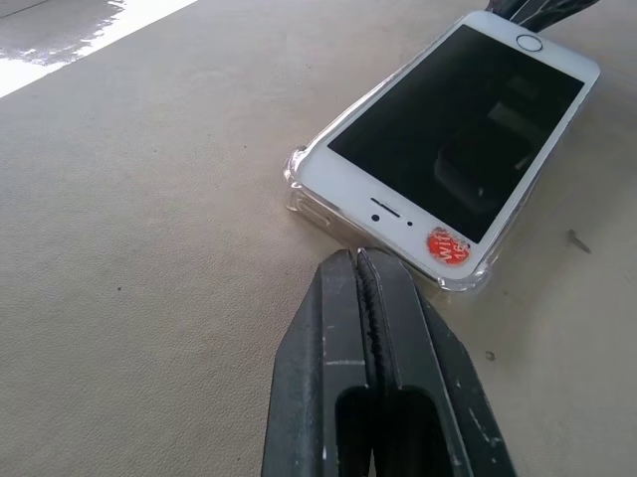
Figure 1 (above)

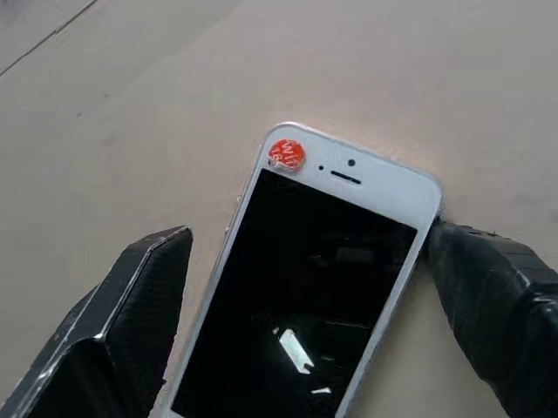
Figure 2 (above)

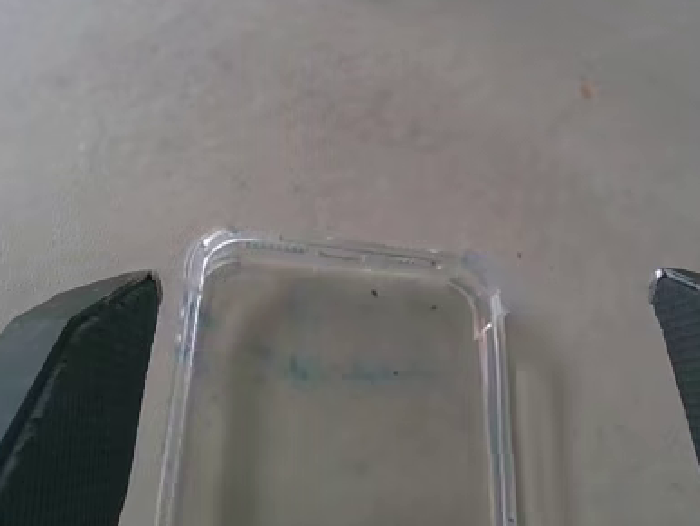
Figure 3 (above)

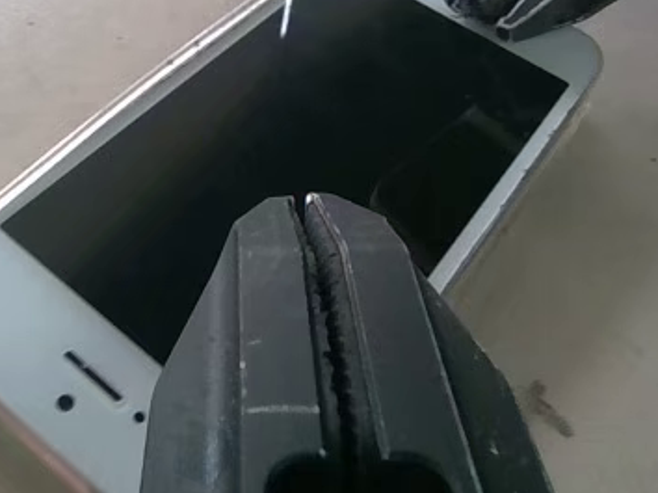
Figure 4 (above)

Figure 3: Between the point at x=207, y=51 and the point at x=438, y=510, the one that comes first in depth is the point at x=438, y=510.
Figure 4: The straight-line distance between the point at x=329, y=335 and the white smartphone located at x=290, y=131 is six centimetres.
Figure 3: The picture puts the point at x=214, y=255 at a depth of fourteen centimetres.
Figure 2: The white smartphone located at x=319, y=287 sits ten centimetres from the camera.
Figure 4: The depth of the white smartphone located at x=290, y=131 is thirteen centimetres.
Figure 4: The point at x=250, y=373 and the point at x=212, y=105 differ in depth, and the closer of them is the point at x=250, y=373.
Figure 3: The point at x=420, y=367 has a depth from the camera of thirteen centimetres.
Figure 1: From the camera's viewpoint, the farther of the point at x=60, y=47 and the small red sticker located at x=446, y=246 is the point at x=60, y=47.
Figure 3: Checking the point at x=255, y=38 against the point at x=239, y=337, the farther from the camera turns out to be the point at x=255, y=38.
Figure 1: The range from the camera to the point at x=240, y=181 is twelve centimetres.
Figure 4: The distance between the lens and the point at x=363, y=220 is nine centimetres.
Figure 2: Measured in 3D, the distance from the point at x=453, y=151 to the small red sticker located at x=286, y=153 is five centimetres.
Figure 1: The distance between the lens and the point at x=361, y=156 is eleven centimetres.
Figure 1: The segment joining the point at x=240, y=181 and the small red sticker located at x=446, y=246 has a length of six centimetres.
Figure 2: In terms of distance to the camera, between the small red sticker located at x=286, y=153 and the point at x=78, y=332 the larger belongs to the small red sticker located at x=286, y=153.
